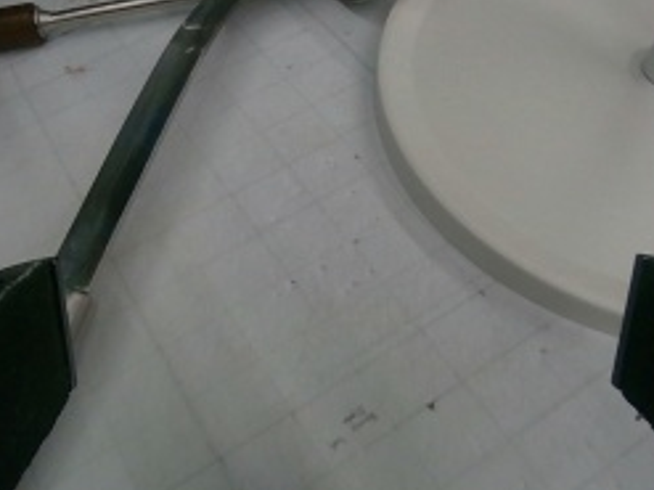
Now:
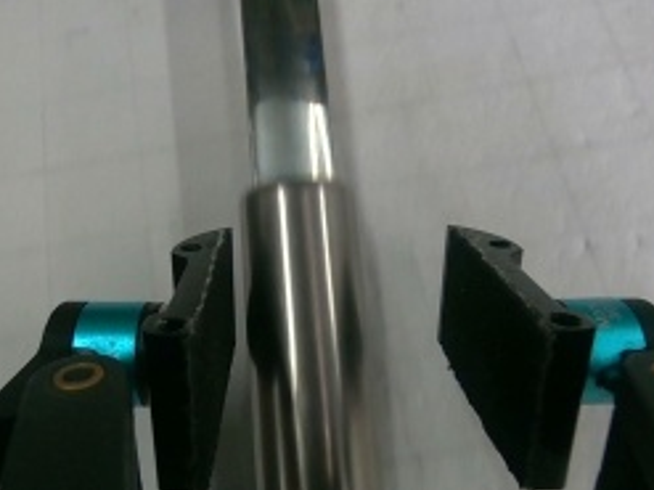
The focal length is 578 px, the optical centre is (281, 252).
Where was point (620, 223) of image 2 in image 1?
[309, 262]
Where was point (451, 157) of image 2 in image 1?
[194, 258]
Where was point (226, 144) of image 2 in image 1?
hidden
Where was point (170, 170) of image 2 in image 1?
hidden
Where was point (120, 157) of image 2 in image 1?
out of view
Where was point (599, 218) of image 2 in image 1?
[295, 264]
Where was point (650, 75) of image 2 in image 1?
[303, 167]
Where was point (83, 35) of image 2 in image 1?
out of view
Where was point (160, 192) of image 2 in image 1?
hidden
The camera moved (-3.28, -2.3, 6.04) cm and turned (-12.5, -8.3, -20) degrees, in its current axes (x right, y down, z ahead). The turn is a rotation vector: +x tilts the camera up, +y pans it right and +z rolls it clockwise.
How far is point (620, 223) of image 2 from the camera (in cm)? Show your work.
Match in image 1: (309, 262)
Lens distortion: small
Corrected for the turn = (309, 262) rotated by (12.5, 8.3, 20) degrees = (411, 160)
Disparity in x = 411 - 620 = -209 px
Pixels from centre = 411 - 281 = 130 px
Depth = (focal length × move right - pixels from centre × move ahead) / disparity = (578 × (-3.28) - 130 × 6.04) / (-209) = (-1895.84 - 785.2) / (-209) = -2681.04 / (-209) = 12.8 cm
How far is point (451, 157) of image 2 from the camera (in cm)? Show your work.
Match in image 1: (194, 258)
Lens distortion: small
Corrected for the turn = (194, 258) rotated by (12.5, 8.3, 20) degrees = (301, 117)
Disparity in x = 301 - 451 = -150 px
Pixels from centre = 301 - 281 = 20 px
Depth = (focal length × move right - pixels from centre × move ahead) / disparity = (578 × (-3.28) - 20 × 6.04) / (-150) = (-1895.84 - 120.8) / (-150) = -2016.64 / (-150) = 13.4 cm
